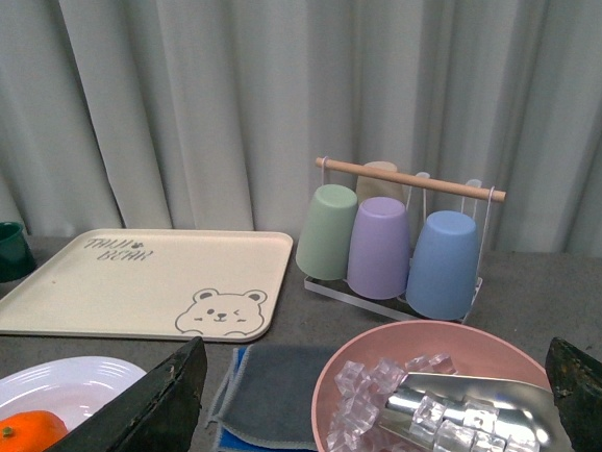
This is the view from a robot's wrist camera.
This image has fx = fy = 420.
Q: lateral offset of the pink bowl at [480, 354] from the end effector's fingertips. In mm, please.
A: Right 128 mm
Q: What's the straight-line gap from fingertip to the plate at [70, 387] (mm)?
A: 447 mm
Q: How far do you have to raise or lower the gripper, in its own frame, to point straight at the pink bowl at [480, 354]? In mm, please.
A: Down 203 mm
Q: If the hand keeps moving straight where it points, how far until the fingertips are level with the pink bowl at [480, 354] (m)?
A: 0.211 m
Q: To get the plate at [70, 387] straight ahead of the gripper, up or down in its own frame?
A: Down
